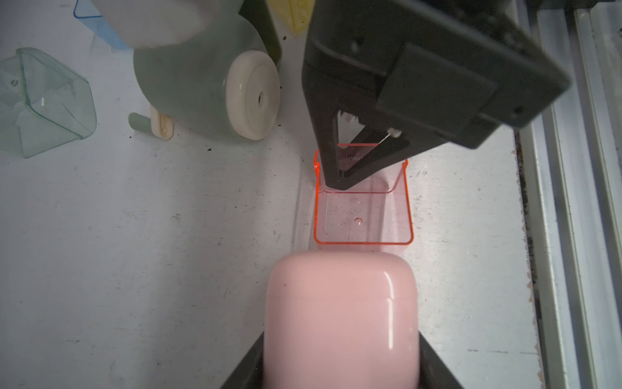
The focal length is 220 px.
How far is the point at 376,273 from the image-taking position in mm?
73

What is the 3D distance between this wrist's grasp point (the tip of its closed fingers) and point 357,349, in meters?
0.028

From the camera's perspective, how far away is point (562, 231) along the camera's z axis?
0.148 metres

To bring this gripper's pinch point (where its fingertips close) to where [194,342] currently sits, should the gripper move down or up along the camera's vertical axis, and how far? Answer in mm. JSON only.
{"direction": "down", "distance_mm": 33}

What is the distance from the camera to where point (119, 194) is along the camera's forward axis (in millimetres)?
168

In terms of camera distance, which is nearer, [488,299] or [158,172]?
[488,299]

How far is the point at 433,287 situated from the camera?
5.76 inches

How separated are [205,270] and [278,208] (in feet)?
0.215

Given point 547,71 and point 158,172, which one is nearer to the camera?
point 547,71

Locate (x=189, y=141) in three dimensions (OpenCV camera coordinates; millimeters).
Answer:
(-112, -50, 172)

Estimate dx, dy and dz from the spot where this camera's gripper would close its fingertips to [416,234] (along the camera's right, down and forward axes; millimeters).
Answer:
(60, -34, 57)

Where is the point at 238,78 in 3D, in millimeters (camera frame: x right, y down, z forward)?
(-52, -70, 124)

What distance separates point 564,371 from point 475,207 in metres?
0.106

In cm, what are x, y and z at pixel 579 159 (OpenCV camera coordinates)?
(17.8, -3.5, 15.6)

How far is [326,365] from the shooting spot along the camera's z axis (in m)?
0.070

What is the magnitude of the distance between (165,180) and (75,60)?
14.3cm

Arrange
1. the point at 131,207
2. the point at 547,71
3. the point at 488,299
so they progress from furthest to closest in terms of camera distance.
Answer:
the point at 131,207, the point at 488,299, the point at 547,71

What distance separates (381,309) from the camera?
0.235 ft

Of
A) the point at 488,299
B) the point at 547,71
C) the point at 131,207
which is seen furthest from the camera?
the point at 131,207

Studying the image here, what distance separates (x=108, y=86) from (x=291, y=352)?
10.01 inches

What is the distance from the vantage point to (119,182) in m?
0.169

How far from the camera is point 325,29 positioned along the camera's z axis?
0.051 meters

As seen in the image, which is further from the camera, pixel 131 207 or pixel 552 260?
pixel 131 207

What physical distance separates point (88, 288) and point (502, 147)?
0.318 meters

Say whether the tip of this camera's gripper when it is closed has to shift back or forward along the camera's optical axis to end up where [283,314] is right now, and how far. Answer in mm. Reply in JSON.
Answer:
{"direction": "back", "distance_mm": 22}

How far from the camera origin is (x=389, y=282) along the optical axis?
0.073 metres

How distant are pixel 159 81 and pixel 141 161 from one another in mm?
76
